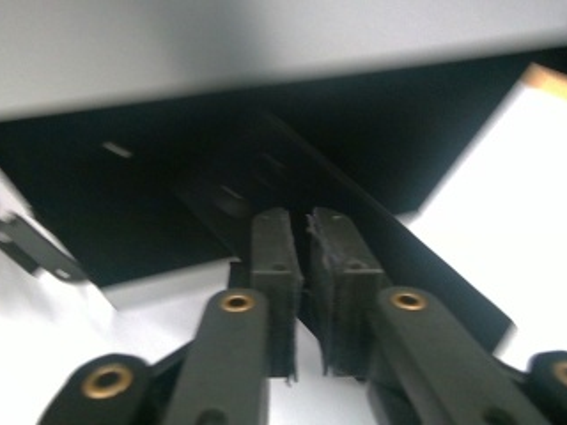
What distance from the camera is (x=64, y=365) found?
0.534 feet

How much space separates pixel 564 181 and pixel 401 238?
0.746 ft

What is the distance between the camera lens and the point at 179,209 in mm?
141

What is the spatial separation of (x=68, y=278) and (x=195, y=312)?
0.059 meters

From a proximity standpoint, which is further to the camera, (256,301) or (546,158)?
(546,158)

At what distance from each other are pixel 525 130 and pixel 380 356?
29.7cm

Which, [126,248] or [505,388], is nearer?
[505,388]

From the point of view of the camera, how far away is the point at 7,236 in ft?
0.500

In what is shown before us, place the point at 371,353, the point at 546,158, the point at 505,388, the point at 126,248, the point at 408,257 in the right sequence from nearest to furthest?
1. the point at 505,388
2. the point at 371,353
3. the point at 408,257
4. the point at 126,248
5. the point at 546,158

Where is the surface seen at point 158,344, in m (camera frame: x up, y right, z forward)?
(-0.060, -0.057, 0.172)

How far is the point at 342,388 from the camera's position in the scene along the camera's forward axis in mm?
164

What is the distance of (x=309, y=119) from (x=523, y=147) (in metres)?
0.235

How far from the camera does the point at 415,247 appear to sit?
98 mm

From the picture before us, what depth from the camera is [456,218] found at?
9.23 inches

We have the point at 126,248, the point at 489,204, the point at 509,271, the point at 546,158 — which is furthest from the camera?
the point at 546,158

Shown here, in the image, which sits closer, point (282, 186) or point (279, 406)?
point (282, 186)

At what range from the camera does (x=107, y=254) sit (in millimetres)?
148

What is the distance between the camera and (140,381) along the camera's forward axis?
0.055m

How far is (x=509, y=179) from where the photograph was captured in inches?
10.28

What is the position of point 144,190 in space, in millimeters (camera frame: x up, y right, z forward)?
(8, -47, 128)

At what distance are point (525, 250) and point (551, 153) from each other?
0.107 metres

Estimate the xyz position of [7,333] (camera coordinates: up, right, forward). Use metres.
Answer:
(-0.056, -0.127, 0.170)
